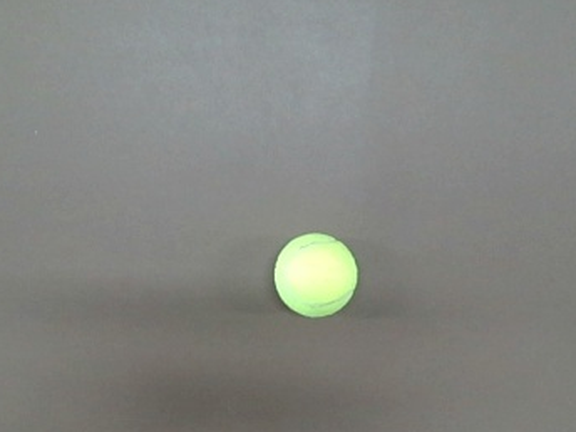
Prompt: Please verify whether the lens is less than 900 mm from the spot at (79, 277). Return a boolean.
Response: true

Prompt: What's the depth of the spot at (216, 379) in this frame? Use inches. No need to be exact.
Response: 22 in

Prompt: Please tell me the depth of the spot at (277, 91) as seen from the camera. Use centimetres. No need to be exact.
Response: 54 cm

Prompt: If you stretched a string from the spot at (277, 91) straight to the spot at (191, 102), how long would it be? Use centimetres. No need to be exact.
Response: 7 cm

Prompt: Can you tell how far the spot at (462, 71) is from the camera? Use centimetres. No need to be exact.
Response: 54 cm

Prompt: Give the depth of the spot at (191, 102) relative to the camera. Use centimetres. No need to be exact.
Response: 54 cm

